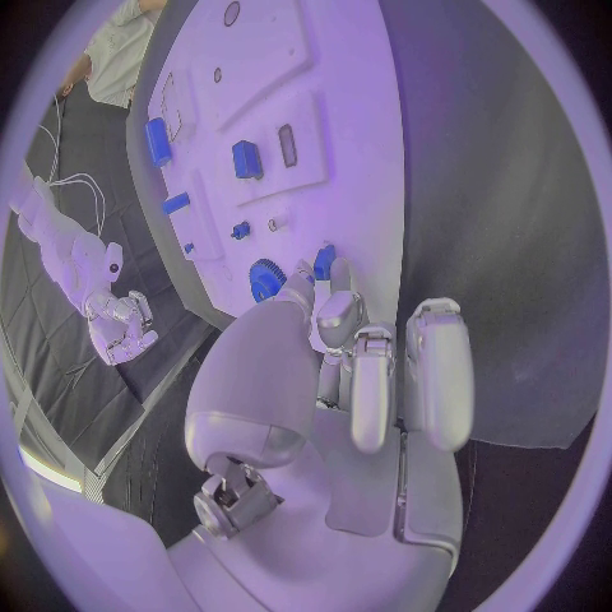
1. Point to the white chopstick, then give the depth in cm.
I don't see a white chopstick.
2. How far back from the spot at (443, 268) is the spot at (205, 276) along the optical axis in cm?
It's 21.6 cm farther away.
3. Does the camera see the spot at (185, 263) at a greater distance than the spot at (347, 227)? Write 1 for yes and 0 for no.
1
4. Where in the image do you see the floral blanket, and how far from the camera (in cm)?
I'd need a view that shows the floral blanket, and this one doesn't.
